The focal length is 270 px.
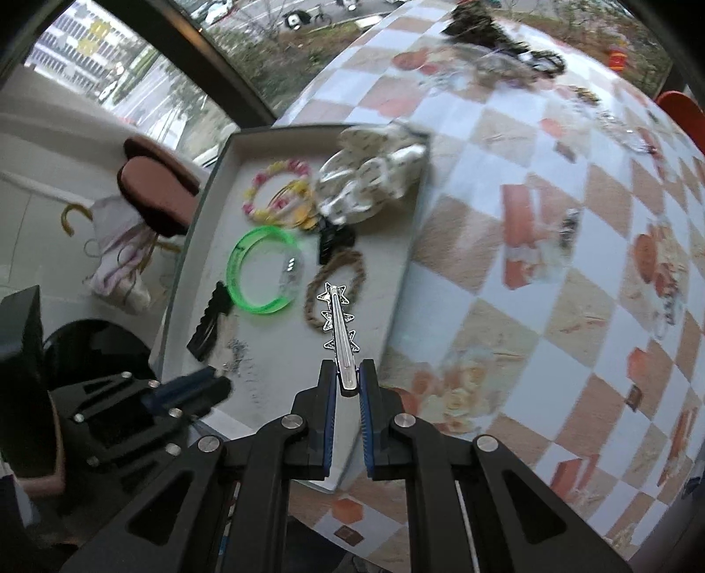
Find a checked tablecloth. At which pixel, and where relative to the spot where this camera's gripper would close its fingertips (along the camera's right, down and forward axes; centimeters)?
(550, 264), offset (16.6, -6.6, 4.4)

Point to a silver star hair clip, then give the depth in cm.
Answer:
(338, 324), 12.9 cm

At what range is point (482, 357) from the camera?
18.3 centimetres

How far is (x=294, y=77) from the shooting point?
1.50 meters

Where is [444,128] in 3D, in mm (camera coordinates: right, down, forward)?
(97, -167, 213)

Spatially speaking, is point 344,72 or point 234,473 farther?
point 344,72

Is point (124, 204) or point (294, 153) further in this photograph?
point (124, 204)

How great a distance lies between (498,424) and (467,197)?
187 millimetres

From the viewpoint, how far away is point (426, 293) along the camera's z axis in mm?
202

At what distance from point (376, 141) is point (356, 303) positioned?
0.419ft

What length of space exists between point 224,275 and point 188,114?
289.6 cm

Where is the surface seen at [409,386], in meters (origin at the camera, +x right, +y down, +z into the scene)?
(0.049, 0.066, 0.196)

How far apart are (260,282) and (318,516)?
0.759ft

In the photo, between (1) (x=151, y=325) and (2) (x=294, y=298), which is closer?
(2) (x=294, y=298)

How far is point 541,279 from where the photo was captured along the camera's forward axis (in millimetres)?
175

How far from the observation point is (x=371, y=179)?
0.18 m

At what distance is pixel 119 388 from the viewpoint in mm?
129

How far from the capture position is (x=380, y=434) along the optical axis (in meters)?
0.07

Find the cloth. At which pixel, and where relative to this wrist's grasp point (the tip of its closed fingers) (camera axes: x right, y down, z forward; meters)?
(568,229), offset (0.192, -0.098, 0.040)

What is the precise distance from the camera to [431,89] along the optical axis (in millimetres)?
221
